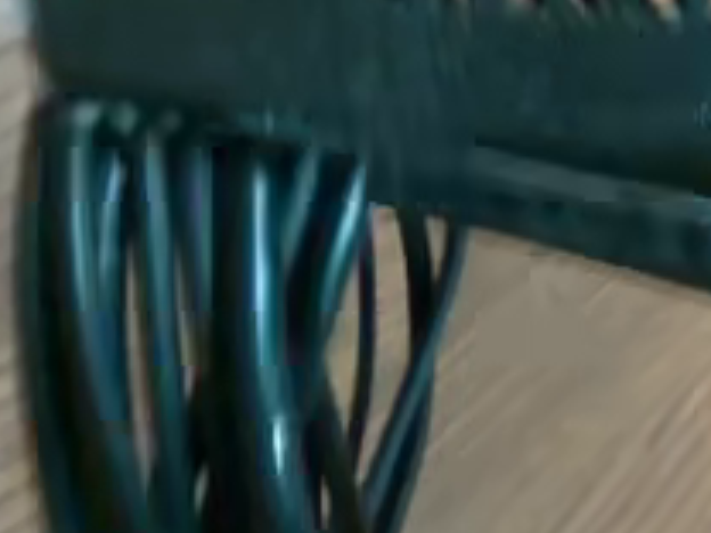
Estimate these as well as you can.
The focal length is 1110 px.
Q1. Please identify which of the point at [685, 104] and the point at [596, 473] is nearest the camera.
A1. The point at [685, 104]

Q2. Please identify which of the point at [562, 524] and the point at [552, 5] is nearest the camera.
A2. The point at [552, 5]

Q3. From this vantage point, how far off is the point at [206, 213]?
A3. Around 9.4 cm

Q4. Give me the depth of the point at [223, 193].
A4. Around 9.3 cm

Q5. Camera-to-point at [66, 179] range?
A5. Around 9.2 cm

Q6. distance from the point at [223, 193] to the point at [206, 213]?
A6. Around 0.2 cm

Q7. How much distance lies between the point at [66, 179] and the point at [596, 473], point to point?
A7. Around 38.3 cm

